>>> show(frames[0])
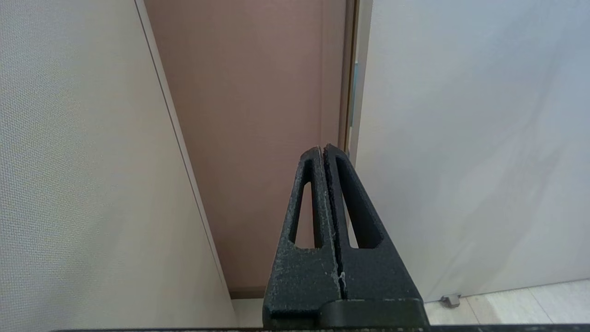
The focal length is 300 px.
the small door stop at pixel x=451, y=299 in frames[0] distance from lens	84.6 cm
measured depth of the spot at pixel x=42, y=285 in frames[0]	20.8 cm
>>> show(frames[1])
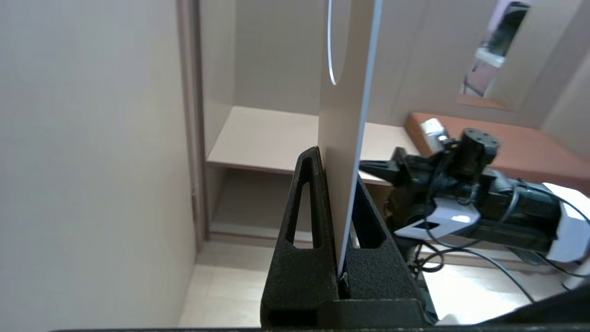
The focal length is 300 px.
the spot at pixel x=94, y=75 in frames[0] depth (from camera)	27.3 cm
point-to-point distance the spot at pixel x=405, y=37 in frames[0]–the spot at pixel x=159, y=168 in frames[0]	39.2 cm
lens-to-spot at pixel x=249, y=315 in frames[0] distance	83.6 cm
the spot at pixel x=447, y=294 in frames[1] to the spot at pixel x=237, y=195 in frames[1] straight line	100.8 cm
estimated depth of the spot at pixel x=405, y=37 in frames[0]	43.6 cm
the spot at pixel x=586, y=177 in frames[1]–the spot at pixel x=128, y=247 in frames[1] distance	157.1 cm
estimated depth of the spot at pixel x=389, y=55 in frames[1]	126.5 cm
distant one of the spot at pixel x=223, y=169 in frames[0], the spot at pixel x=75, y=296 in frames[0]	The spot at pixel x=223, y=169 in frames[0]
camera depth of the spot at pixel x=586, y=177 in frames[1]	115.4 cm
